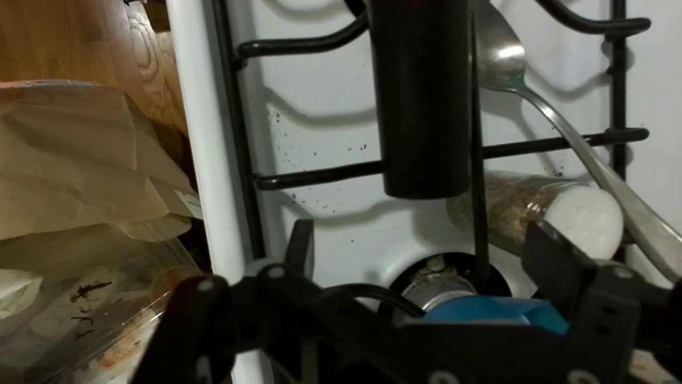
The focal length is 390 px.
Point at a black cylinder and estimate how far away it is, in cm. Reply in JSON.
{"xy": [420, 31], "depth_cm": 14.4}
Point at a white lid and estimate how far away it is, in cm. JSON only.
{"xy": [583, 214], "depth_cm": 16.5}
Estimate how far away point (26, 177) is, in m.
0.276
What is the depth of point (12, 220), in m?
0.239
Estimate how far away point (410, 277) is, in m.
0.256
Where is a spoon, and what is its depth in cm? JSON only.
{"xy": [501, 55], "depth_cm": 21.7}
